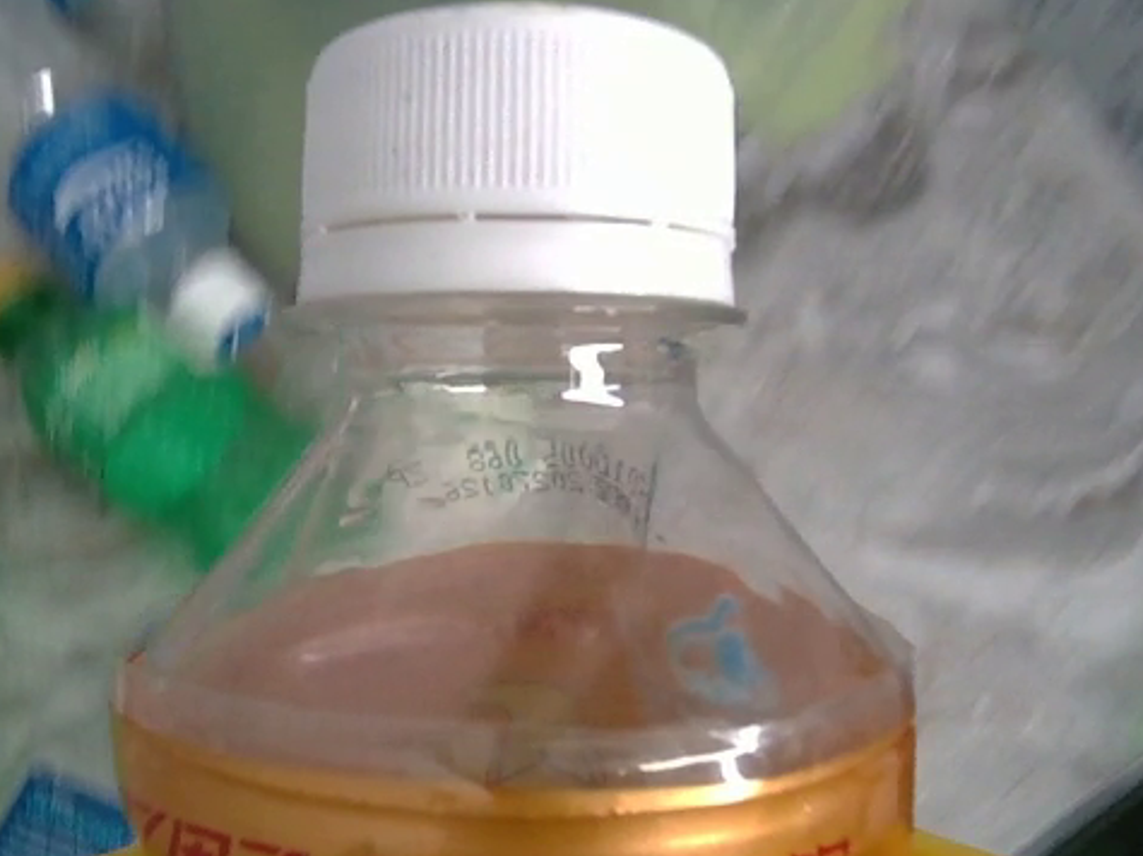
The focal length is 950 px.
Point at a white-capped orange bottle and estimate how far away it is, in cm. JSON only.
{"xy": [518, 744], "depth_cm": 5.4}
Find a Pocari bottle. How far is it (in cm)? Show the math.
Position in the image: (126, 215)
Edges: (17, 216), (149, 104)
Size in pixels = √((149 − 17)² + (216 − 104)²) = 173 px
Physical size ≈ 6.0 cm
Depth = focal length × physical size / size in pixels = 950 × 6.0 / 173 = 32.9 cm
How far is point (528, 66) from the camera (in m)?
0.07
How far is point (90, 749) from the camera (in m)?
0.31
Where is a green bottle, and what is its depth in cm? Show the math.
Position in the image: (186, 446)
Edges: (68, 459), (162, 334)
Size in pixels = √((162 − 68)² + (459 − 334)²) = 156 px
Physical size ≈ 4.9 cm
Depth = focal length × physical size / size in pixels = 950 × 4.9 / 156 = 29.8 cm
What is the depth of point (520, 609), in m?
0.06
